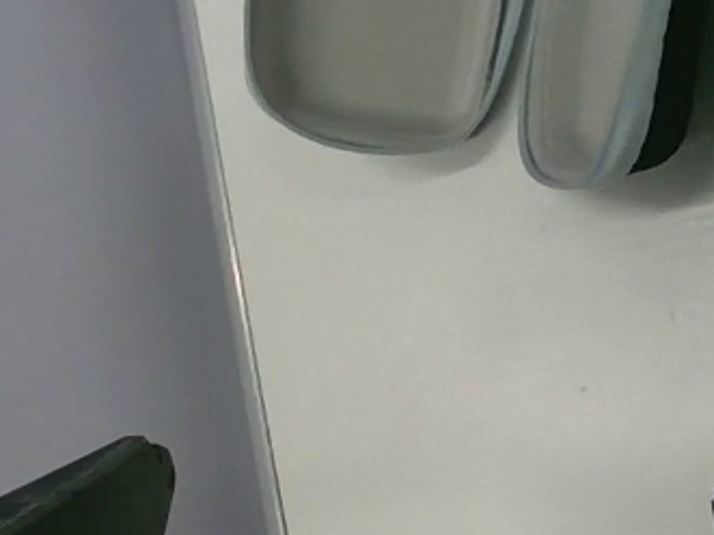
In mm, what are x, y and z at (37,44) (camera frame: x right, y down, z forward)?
(-127, -89, 405)

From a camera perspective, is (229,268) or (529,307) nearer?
(529,307)

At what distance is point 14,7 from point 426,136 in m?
0.189

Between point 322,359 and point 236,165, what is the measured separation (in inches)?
3.45

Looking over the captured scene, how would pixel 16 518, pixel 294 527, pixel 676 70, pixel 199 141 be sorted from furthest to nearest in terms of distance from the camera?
pixel 199 141 > pixel 294 527 > pixel 676 70 > pixel 16 518

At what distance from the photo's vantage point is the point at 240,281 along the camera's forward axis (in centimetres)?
39.3

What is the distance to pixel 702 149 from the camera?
0.264 meters

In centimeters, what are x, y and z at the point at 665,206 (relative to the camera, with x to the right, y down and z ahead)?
(9.2, -1.8, 27.1)

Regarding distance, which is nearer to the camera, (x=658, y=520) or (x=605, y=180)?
(x=605, y=180)

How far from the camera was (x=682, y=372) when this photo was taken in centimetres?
26.8

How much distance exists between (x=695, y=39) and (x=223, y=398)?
10.29 inches

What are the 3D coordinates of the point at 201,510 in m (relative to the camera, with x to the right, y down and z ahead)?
(-0.067, 0.107, 0.412)

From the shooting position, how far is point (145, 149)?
433mm

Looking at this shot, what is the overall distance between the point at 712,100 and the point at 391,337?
0.140 m

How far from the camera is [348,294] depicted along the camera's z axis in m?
0.354

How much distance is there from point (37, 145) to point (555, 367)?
0.228 metres

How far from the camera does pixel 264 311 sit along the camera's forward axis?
1.258ft

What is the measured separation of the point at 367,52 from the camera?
0.312 meters

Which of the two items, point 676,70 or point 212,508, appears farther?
point 212,508

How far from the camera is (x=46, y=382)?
0.374 m

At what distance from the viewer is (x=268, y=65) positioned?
306 mm

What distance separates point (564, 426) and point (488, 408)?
0.030 m

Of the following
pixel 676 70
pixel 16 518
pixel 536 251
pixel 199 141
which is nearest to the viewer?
pixel 16 518
